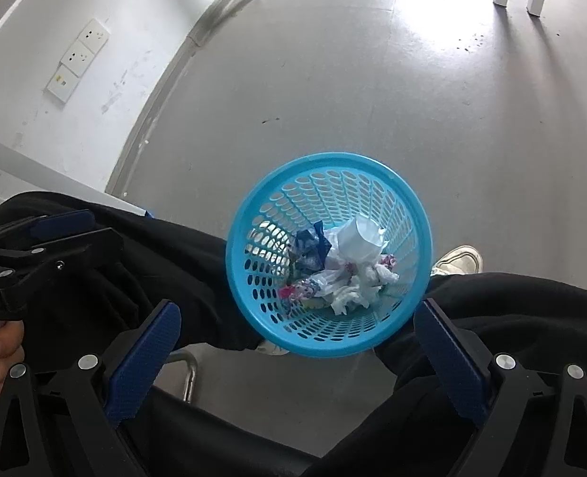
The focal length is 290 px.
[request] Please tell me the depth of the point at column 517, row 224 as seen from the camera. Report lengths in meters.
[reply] 0.494 m
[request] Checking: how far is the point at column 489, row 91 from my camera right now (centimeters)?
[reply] 56.4 cm
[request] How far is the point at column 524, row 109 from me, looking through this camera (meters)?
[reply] 0.525 m
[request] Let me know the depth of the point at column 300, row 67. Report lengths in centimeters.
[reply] 74.4 cm
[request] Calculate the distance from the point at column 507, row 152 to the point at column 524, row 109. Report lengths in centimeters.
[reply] 17.0 cm
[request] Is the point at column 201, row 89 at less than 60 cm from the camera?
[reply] no
